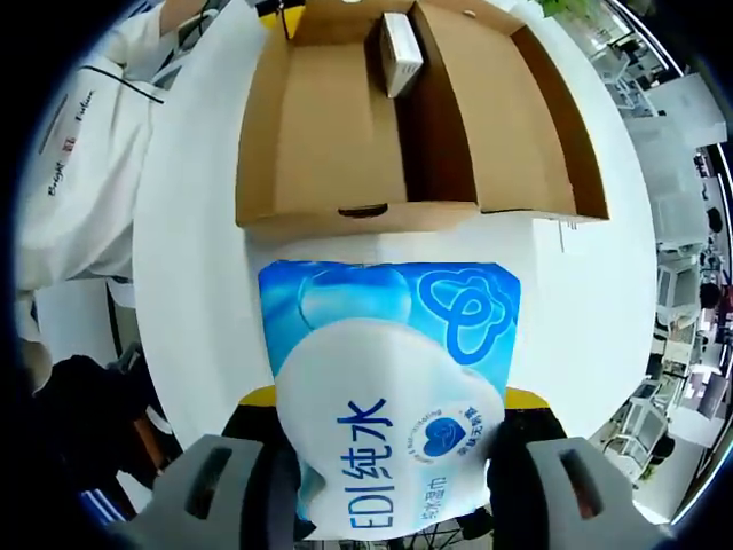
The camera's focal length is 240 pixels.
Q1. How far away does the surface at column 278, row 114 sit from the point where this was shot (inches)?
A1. 8 in

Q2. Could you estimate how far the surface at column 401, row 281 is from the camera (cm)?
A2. 7 cm

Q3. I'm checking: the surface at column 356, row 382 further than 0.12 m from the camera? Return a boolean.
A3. false

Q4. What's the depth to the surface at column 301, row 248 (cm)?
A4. 21 cm

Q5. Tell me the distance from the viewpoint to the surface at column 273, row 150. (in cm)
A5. 19 cm

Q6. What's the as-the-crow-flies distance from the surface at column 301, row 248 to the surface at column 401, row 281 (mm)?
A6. 165 mm

